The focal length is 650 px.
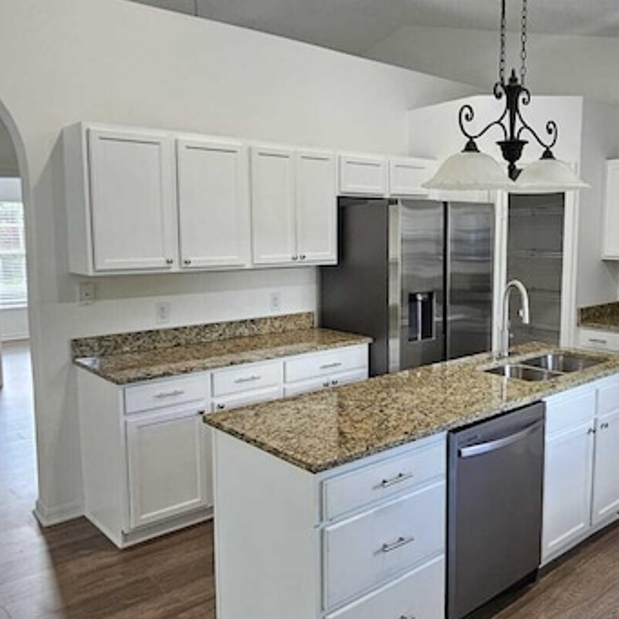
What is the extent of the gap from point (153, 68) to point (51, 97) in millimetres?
614

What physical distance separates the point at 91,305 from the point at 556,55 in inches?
165

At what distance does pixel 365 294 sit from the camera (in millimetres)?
4348

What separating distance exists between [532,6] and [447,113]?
1.12 m

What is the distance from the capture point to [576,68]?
514 cm

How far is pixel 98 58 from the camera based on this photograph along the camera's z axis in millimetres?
3814

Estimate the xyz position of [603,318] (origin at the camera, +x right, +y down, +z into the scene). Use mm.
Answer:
(2329, 72, 4821)

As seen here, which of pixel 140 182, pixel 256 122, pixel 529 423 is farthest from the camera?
pixel 256 122

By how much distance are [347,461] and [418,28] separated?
5.18 meters

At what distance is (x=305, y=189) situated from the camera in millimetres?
4254

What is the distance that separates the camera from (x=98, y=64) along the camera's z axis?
382 cm

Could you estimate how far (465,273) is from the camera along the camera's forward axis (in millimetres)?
4535

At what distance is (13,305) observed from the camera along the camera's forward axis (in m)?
9.90

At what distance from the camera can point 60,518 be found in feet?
12.8

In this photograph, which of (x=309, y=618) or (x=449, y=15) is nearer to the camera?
(x=309, y=618)

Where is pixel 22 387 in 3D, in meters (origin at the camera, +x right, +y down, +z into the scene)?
(-2.90, 0.80, 7.24)

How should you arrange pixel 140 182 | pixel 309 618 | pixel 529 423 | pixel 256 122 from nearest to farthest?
pixel 309 618 < pixel 529 423 < pixel 140 182 < pixel 256 122

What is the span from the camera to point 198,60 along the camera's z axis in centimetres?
415

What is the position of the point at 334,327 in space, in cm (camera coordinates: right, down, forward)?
(21, 13, 469)

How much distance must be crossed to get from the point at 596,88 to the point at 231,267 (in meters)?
3.42

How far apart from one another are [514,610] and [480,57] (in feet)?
15.7

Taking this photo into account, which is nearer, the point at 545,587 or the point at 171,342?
the point at 545,587

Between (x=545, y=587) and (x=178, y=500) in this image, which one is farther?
(x=178, y=500)
